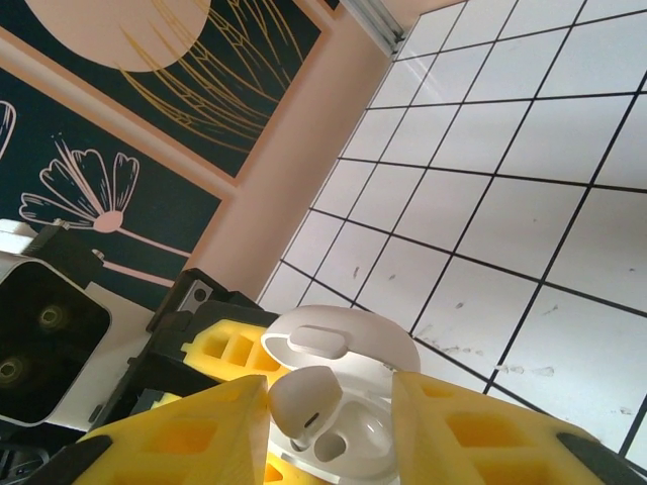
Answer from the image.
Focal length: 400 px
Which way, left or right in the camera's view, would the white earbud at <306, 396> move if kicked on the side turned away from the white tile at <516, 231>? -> right
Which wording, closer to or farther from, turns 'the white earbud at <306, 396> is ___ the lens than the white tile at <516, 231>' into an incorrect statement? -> farther from
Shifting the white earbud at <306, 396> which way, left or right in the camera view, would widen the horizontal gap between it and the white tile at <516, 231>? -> left
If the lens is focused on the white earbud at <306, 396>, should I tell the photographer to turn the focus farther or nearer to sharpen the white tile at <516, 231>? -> farther
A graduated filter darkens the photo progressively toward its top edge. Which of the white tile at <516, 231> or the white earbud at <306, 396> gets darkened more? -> the white tile
